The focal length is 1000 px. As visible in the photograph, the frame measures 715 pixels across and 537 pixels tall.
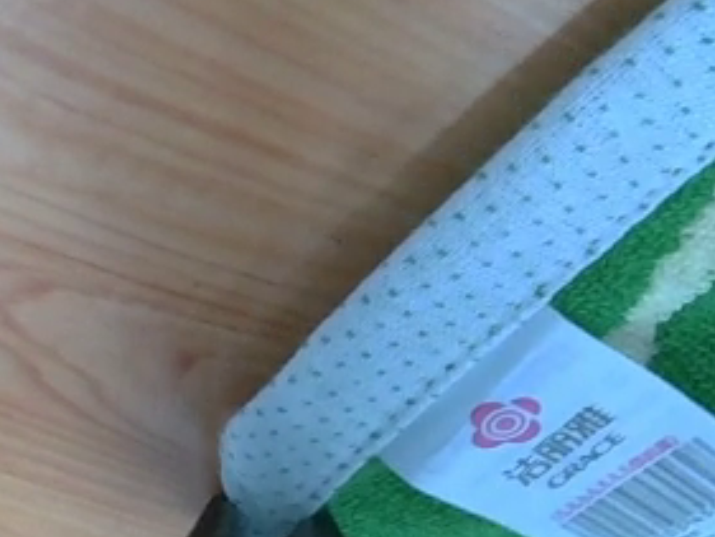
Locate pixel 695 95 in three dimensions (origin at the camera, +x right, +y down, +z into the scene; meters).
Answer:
(0.031, -0.016, 0.098)

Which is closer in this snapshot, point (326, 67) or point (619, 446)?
point (326, 67)

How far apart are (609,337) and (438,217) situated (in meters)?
0.029

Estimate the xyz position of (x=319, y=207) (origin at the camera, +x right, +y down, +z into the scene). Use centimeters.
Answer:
(-0.4, -0.6, 11.0)

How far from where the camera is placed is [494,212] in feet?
0.344

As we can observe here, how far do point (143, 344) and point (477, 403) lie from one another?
0.042 m

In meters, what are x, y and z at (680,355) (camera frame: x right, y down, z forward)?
(0.039, 0.011, 0.124)

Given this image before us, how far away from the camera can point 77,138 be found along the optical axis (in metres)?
0.102

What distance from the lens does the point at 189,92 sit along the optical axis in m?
0.100

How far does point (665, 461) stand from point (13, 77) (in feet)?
0.316

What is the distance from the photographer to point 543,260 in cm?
10.9

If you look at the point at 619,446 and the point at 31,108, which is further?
the point at 619,446

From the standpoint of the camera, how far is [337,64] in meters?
0.099

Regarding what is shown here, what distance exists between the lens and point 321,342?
115 millimetres

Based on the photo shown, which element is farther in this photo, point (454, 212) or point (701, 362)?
point (701, 362)

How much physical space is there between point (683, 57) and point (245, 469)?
7.1cm

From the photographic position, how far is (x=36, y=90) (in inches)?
3.88

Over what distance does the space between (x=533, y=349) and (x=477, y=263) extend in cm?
1.7

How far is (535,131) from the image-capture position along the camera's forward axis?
0.329 feet

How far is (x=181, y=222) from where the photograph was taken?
110 millimetres

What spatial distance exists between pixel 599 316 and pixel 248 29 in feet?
0.173
